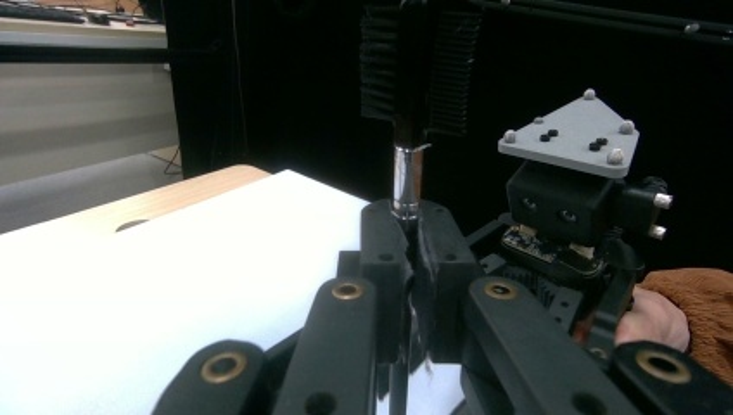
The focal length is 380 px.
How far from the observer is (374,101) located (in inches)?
3.50

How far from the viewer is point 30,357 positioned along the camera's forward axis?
0.261 metres

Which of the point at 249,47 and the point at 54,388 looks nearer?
the point at 54,388

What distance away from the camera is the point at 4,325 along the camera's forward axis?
28.0 cm

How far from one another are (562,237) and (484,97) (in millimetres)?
955

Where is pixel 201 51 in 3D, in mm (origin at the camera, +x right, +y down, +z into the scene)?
(-545, -513, 1224)

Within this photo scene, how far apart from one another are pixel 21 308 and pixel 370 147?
1026mm

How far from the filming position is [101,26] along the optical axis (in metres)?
1.297

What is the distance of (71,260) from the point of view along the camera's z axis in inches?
13.95

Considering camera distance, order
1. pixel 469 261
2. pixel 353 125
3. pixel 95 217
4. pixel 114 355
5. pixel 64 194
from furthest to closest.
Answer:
pixel 64 194
pixel 353 125
pixel 95 217
pixel 114 355
pixel 469 261

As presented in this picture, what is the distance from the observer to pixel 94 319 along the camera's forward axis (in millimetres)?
299

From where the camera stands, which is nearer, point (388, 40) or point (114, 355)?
point (388, 40)

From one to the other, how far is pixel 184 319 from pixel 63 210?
1.623 metres

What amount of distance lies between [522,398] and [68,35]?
161.0cm

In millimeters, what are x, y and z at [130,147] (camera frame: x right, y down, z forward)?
(-993, -250, 1563)

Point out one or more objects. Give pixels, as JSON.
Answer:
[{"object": "silver band", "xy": [405, 177]}]

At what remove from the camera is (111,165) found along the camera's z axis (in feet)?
5.646

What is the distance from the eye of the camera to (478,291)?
0.234ft
